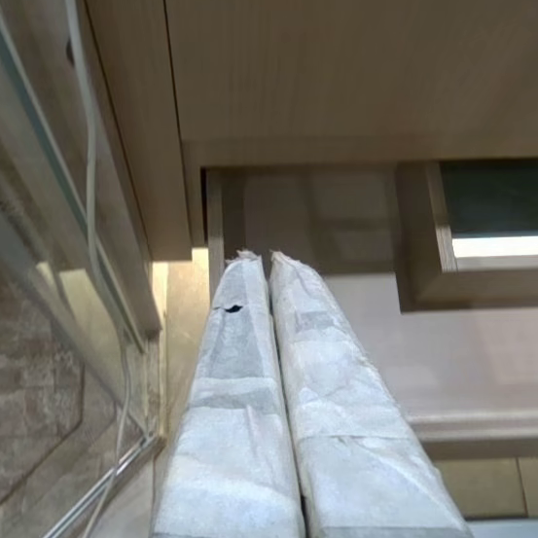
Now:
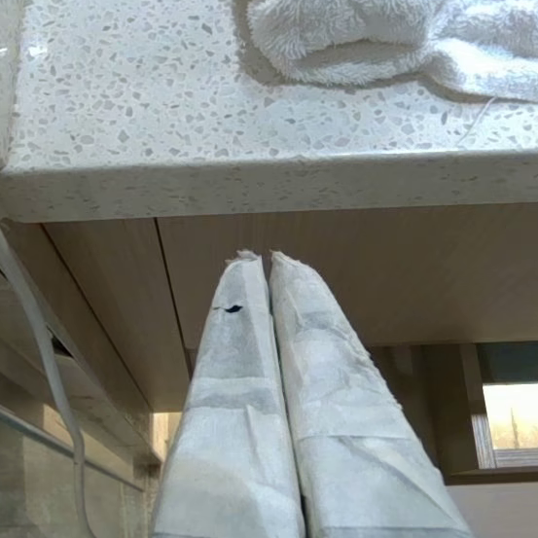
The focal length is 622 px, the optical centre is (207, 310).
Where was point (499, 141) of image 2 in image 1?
out of view
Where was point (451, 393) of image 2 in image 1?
[416, 220]
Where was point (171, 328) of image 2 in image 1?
[163, 98]
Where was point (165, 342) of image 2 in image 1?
[158, 123]
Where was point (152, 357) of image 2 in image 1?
[147, 151]
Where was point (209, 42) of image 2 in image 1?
out of view
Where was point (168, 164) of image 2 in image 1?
out of view
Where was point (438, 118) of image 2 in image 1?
out of view
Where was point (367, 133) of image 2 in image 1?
out of view
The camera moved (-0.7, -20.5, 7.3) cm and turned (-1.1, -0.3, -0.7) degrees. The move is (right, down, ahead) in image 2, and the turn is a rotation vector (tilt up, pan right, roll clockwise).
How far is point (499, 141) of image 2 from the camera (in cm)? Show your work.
Same point in image 1: out of view, so can't triangulate
Depth: about 21.7 cm
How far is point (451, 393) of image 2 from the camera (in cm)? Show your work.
Same point in image 1: (416, 220)
Lens distortion: small
Without the rotation = (416, 220) rotated by (1.1, 0.3, 0.7) degrees = (421, 210)
Shift in y = 210 - 393 = -183 px
Pixels from centre = 210 - 310 = -100 px
Depth = (focal length * move down - pixels from centre * move ahead) / shift = (622 * (-20.5) - (-100) * 7.3) / (-183) = (-12751 - (-730)) / (-183) = -12021 / (-183) = 65.7 cm
